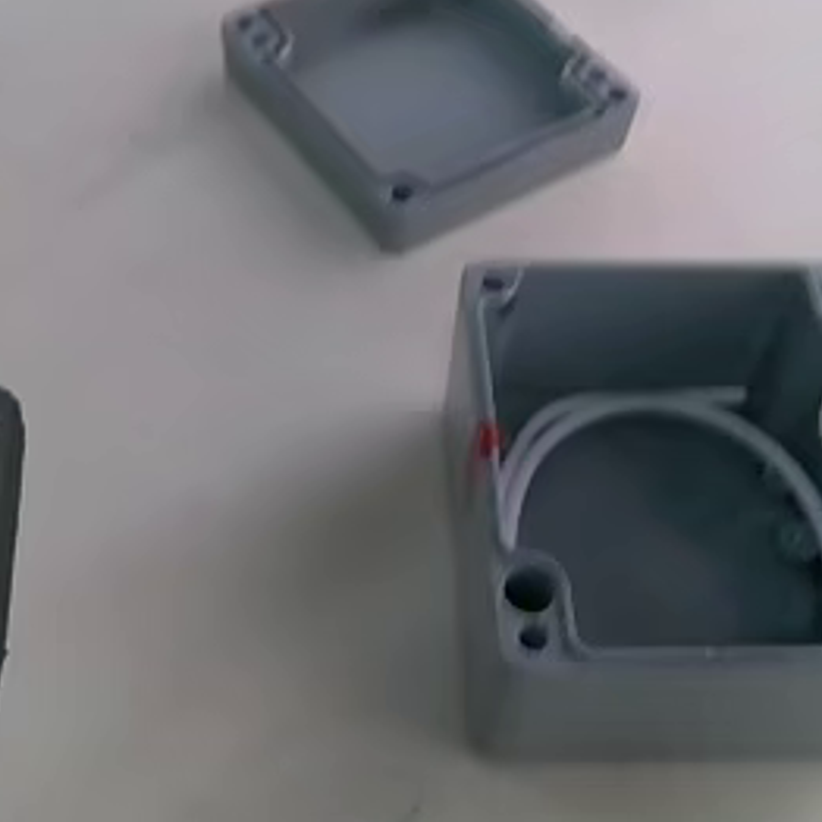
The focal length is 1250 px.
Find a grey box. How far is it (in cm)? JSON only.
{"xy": [632, 566], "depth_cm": 22.2}
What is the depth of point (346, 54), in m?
0.307
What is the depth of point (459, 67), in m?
0.305
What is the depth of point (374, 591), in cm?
22.5
